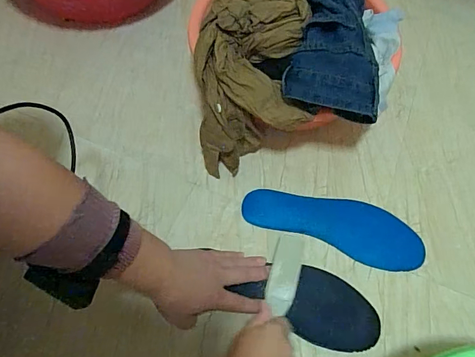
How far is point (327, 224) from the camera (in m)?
0.593
